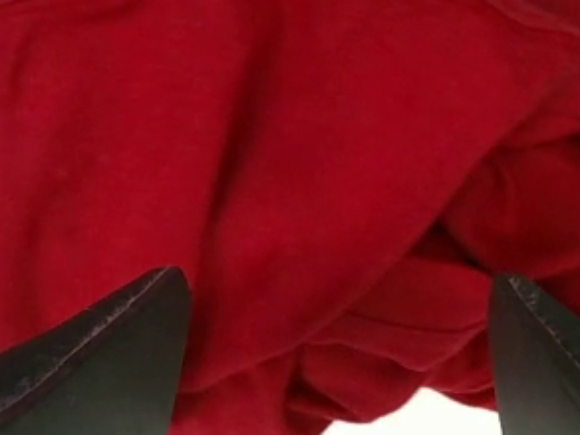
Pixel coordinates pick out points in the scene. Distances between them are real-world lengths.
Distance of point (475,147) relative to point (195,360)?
about 0.088 metres
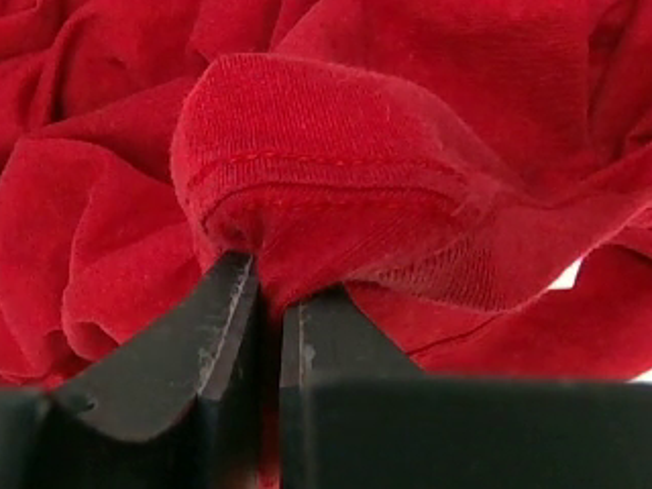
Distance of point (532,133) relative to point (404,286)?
about 0.128 metres
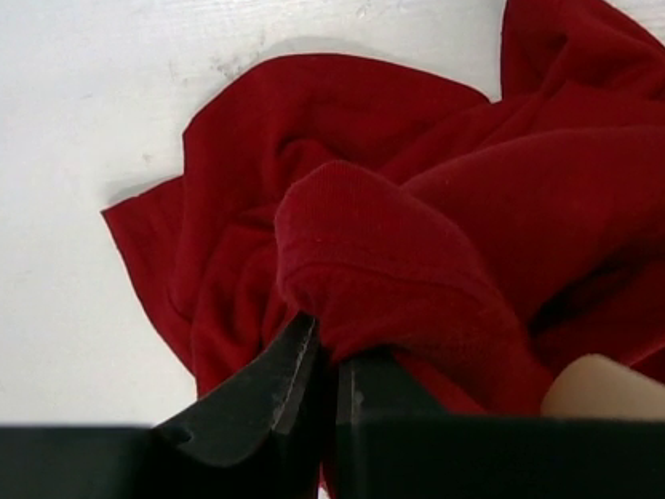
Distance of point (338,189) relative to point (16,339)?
about 0.296 metres
